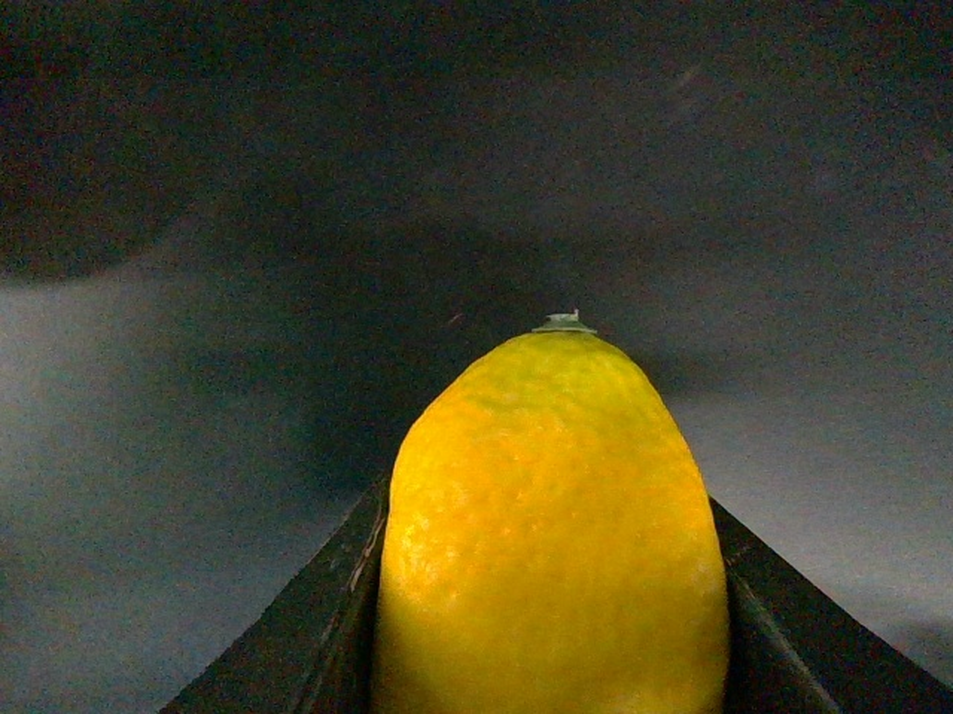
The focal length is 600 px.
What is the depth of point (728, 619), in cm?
7.1
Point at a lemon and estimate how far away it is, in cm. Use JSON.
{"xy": [554, 568], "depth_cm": 6.7}
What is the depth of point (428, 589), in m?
0.07
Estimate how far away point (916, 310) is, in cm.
14.8
